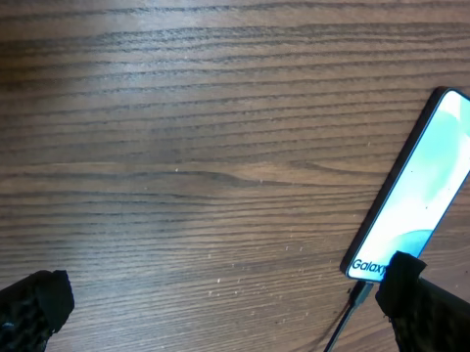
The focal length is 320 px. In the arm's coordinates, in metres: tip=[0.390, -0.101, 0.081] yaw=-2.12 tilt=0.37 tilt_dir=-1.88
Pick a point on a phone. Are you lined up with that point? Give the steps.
Phone: at (455, 125)
Spot straight below the gripper: (155, 183)
Offset right in the picture ~ 0.218 m
Offset up in the picture ~ 0.020 m
Picture right, in the arm's axes = (cos(yaw), sin(yaw)) = (cos(-2.12), sin(-2.12)) = (-0.522, -0.853)
Picture up, in the arm's axes = (-sin(yaw), cos(yaw)) = (0.853, -0.522)
Move = offset right * picture right + offset up * picture up = 0.218 * (-0.522, -0.853) + 0.020 * (0.853, -0.522) = (-0.097, -0.196) m
New position = tip + move = (0.390, -0.101) + (-0.097, -0.196) = (0.293, -0.297) m
Length of the move = sqrt((-0.097)**2 + (-0.196)**2) = 0.219 m
Lined up (within 0.02 m)? 0.219 >= 0.02, so no
